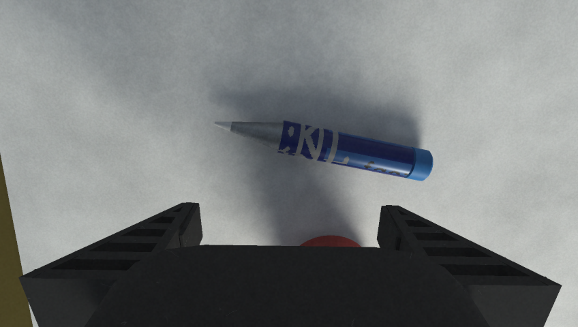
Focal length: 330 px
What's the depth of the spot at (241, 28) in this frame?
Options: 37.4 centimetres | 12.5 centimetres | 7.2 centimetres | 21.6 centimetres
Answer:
12.5 centimetres
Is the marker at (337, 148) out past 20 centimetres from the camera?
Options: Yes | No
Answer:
No
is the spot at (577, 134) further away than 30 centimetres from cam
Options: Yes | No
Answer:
No
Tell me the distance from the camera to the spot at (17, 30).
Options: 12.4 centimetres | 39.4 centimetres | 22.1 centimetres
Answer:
12.4 centimetres
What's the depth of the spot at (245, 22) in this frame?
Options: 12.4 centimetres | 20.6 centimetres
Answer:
12.4 centimetres
